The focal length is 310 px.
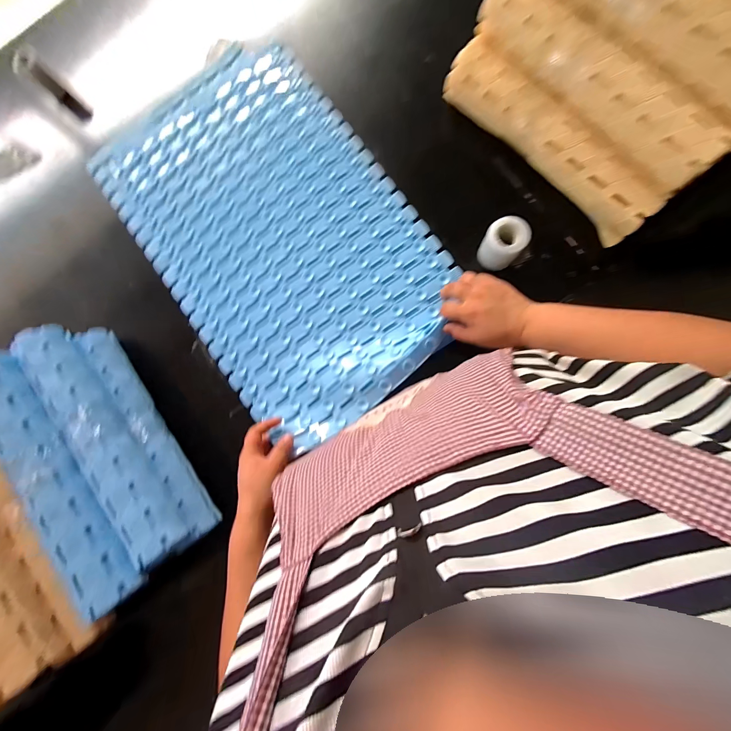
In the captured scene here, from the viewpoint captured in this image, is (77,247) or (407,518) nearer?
(407,518)

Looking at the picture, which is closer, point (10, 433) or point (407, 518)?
point (407, 518)

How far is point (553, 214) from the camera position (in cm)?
54.6

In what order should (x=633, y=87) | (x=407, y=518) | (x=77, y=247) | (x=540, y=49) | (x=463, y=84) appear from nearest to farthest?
(x=407, y=518) → (x=633, y=87) → (x=540, y=49) → (x=463, y=84) → (x=77, y=247)

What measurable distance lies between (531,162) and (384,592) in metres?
0.66

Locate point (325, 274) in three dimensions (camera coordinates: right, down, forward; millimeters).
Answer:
(-70, -160, 551)

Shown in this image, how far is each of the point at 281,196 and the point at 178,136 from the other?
26.3cm

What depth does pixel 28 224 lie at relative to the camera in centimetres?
74.2

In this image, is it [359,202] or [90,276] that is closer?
[359,202]

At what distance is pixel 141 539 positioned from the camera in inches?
16.62

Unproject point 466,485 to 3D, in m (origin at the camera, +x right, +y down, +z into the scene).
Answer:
(0.066, 0.078, 0.204)

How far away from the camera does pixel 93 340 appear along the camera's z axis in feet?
1.82

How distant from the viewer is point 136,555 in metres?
0.42

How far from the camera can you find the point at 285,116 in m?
0.60

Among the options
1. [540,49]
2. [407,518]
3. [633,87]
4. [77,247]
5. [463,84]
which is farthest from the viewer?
[77,247]

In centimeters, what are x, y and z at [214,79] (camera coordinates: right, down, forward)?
(-30.9, -58.6, 64.2)

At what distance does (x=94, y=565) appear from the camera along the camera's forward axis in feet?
1.33

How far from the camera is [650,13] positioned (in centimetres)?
40.0

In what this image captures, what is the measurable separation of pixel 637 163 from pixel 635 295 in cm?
166.8

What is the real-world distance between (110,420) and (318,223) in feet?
1.54

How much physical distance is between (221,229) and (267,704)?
0.65 metres

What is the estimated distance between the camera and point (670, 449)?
16.1cm

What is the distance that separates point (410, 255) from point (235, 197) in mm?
348
